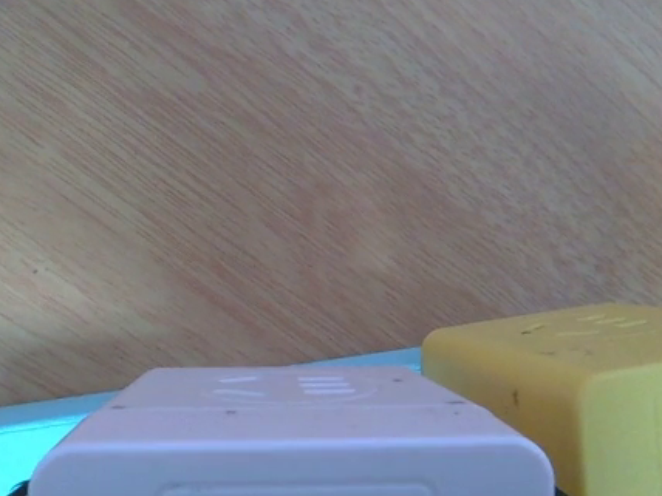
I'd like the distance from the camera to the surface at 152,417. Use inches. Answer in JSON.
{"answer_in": 3.1}
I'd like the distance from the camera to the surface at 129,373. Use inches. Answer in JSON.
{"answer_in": 6.2}
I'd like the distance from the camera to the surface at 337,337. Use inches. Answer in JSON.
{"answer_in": 6.8}
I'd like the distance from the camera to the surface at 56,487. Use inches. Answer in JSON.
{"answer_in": 2.5}
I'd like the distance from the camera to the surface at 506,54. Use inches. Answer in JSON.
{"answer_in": 7.4}
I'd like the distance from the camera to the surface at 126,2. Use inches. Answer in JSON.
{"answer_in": 6.2}
